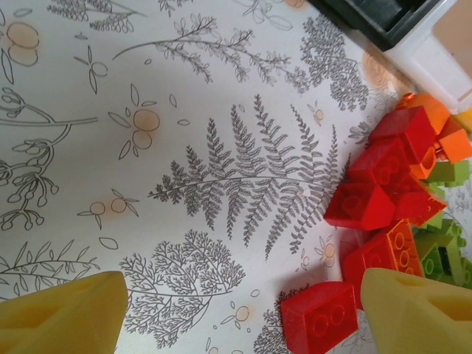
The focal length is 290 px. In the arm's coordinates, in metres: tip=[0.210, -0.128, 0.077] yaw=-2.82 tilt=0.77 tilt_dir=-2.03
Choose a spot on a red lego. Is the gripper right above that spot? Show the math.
Red lego: at (318, 316)
Going straight down, the gripper lands at: (172, 252)
Offset right in the picture ≈ 0.083 m
Offset up in the picture ≈ -0.046 m
Picture right, in the arm's axes = (cos(yaw), sin(yaw)) = (cos(-2.82), sin(-2.82)) = (-0.949, -0.316)
Picture up, in the arm's axes = (-sin(yaw), cos(yaw)) = (0.316, -0.949)
Move = offset right × picture right + offset up × picture up = 0.083 × (-0.949, -0.316) + (-0.046) × (0.316, -0.949) = (-0.093, 0.017) m
Goal = tip + move = (0.210, -0.128) + (-0.093, 0.017) = (0.117, -0.111) m
Distance to move = √((-0.093)² + 0.017²) = 0.095 m
Lined up (within 0.02 m)? 0.095 ≥ 0.02, so no
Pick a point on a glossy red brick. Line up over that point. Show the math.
Glossy red brick: at (408, 125)
Going straight down, the gripper lands at: (172, 252)
Offset right in the picture ≈ 0.175 m
Offset up in the picture ≈ 0.080 m
Picture right, in the arm's axes = (cos(yaw), sin(yaw)) = (cos(-2.82), sin(-2.82)) = (-0.949, -0.316)
Picture up, in the arm's axes = (-sin(yaw), cos(yaw)) = (0.316, -0.949)
Move = offset right × picture right + offset up × picture up = 0.175 × (-0.949, -0.316) + 0.080 × (0.316, -0.949) = (-0.141, -0.131) m
Goal = tip + move = (0.210, -0.128) + (-0.141, -0.131) = (0.069, -0.259) m
Distance to move = √((-0.141)² + (-0.131)²) = 0.192 m
Already lined up (within 0.02 m)? 0.192 ≥ 0.02, so no
